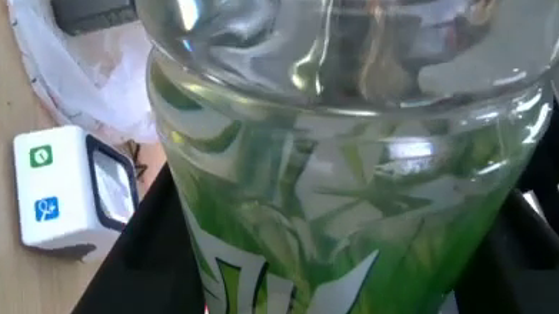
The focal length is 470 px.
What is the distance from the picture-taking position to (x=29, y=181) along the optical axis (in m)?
0.342

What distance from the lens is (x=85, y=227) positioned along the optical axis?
13.09 inches

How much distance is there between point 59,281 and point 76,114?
6.86 inches

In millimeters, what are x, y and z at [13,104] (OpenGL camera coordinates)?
(-227, 45, -403)

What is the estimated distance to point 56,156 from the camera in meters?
0.352

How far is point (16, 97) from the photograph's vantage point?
411 mm

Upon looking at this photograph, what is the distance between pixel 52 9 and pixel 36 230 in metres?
0.346

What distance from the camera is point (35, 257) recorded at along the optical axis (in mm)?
367

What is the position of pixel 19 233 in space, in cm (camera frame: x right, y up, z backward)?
(-19.4, -5.7, -35.2)

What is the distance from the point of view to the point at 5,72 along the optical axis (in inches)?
15.92

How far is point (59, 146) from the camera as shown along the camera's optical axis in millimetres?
355

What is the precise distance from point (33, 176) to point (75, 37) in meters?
0.342

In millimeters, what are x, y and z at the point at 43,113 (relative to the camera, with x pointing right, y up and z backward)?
(-227, 42, -455)

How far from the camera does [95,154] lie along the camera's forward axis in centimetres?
38.1

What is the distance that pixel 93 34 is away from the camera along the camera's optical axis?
66.1 centimetres

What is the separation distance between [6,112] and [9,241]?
113 millimetres
